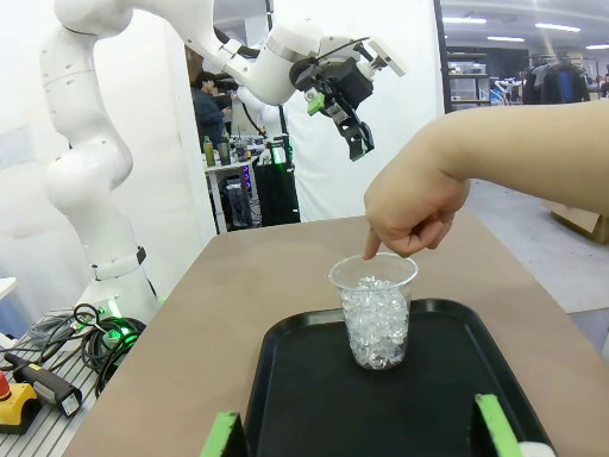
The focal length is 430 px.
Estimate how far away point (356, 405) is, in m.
0.393
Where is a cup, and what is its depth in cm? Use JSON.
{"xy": [374, 311], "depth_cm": 40.5}
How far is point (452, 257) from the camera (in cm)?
67.5
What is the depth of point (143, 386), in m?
0.469
